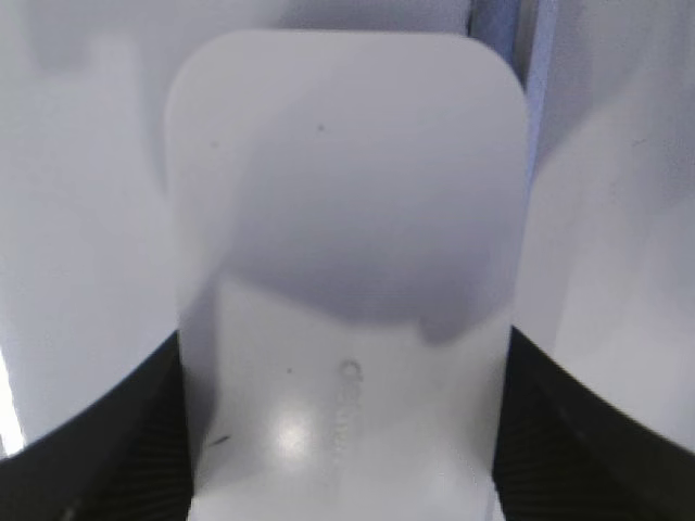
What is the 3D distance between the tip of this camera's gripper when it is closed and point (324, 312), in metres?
0.030

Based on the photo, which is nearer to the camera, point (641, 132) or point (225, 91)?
point (225, 91)

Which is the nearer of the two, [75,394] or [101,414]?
[101,414]

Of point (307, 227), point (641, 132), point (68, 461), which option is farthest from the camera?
point (641, 132)

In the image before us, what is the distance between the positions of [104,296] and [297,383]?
0.062 m

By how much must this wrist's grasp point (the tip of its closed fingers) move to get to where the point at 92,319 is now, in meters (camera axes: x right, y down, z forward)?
(-0.063, -0.006, 0.012)

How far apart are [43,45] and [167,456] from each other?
0.085 metres

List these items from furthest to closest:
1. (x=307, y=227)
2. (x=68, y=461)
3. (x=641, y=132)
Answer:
1. (x=641, y=132)
2. (x=307, y=227)
3. (x=68, y=461)

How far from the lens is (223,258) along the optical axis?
0.299ft

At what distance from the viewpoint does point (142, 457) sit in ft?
0.255

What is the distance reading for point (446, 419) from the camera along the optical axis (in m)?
0.104

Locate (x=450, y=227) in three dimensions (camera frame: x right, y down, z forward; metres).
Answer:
(0.017, -0.002, 0.093)

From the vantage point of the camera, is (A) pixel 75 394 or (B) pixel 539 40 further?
(A) pixel 75 394

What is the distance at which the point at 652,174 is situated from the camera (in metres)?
0.137

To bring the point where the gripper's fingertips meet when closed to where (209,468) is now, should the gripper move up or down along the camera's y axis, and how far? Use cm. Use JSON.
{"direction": "down", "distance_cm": 1.8}

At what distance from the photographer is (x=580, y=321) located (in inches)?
6.03

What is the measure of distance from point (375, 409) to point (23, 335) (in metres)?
0.093

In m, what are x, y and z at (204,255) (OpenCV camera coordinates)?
(-0.025, 0.003, 0.091)

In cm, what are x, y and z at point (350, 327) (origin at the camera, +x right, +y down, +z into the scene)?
(0.0, 1.6, 9.5)

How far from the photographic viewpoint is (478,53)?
8.8 cm

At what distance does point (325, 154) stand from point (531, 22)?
58mm

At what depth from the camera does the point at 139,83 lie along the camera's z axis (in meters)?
0.113

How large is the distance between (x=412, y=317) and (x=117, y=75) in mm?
79

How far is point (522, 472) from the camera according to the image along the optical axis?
9.2cm

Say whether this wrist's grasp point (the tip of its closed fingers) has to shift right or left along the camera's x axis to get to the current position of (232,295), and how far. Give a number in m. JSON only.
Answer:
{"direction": "left", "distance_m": 0.019}

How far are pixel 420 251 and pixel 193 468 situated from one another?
60 millimetres

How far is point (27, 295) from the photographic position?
13.0 cm
